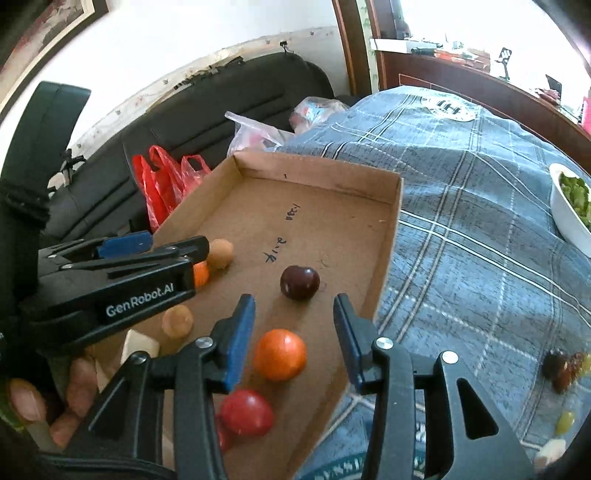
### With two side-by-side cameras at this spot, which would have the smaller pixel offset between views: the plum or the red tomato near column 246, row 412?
the plum

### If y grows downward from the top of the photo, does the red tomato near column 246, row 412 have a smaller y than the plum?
no

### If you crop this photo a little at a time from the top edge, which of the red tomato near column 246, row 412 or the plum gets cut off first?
the plum

